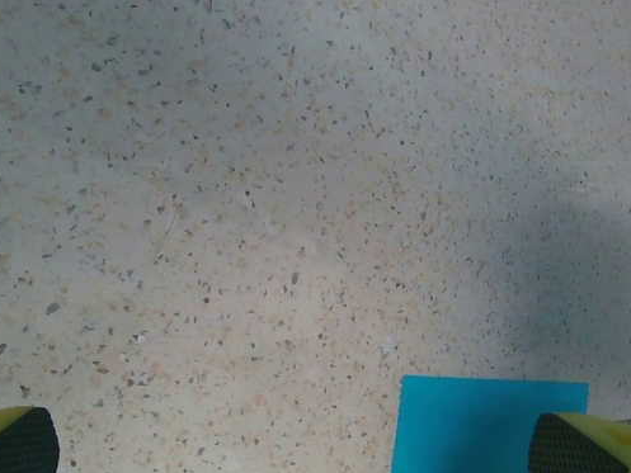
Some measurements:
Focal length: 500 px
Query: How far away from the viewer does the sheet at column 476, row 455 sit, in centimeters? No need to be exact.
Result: 28 cm.
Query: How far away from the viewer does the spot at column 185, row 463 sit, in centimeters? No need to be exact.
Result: 18 cm.
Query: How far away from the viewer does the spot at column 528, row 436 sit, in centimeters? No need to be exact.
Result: 31 cm.
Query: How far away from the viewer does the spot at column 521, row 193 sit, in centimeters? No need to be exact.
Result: 31 cm.
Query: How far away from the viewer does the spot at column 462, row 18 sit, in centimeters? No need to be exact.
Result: 28 cm.
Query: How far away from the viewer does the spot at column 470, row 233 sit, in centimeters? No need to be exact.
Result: 28 cm.
